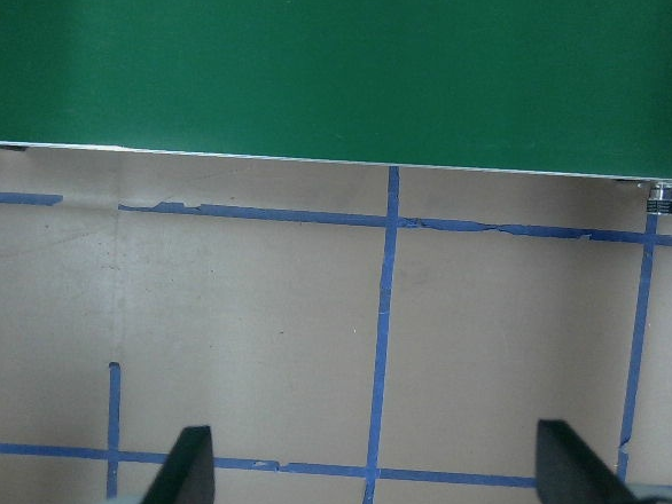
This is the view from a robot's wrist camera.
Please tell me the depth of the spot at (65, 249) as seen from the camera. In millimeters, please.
I'd estimate 489 millimeters.
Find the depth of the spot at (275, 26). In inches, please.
About 15.8 inches.
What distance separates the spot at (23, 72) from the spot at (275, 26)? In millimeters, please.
They're about 196 millimeters apart.
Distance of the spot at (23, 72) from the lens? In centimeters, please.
Roughly 40.1 centimeters.
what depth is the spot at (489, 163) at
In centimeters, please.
Maybe 41.0 centimeters.
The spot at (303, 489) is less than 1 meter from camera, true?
yes
